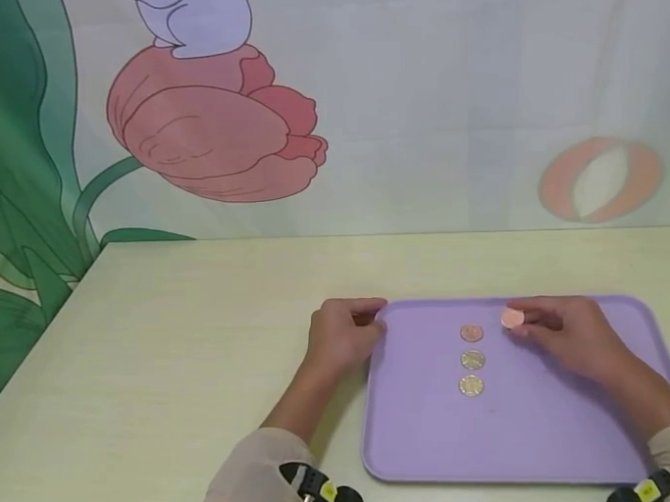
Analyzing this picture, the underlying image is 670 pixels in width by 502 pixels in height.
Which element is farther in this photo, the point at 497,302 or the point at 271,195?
the point at 271,195

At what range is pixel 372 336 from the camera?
0.515 meters

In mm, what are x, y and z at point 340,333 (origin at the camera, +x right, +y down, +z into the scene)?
(6, 88, 493)

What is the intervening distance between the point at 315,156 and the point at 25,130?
13.10 inches

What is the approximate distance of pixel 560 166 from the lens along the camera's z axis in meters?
0.567

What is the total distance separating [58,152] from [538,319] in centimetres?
60.5

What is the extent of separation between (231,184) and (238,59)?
0.624 ft

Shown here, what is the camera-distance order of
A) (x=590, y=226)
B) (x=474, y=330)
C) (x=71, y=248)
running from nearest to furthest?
(x=474, y=330) < (x=590, y=226) < (x=71, y=248)

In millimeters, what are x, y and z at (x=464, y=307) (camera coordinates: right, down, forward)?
(149, 73, 572)

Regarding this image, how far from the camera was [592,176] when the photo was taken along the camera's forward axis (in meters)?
0.568

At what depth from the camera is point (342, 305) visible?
52.7cm

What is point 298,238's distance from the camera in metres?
0.695

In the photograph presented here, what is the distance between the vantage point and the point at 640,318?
0.510 meters

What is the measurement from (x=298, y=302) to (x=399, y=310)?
0.437 feet

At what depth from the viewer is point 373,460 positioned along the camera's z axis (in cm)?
47.0

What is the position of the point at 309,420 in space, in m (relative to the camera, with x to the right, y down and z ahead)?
(-0.021, 0.161, 0.445)

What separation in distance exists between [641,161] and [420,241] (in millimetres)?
280

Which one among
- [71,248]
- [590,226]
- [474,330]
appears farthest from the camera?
[71,248]

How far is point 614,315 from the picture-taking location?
0.519 metres

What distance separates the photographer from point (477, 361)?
20.36 inches

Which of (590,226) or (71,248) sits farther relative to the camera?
(71,248)

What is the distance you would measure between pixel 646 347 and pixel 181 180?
1.896 feet
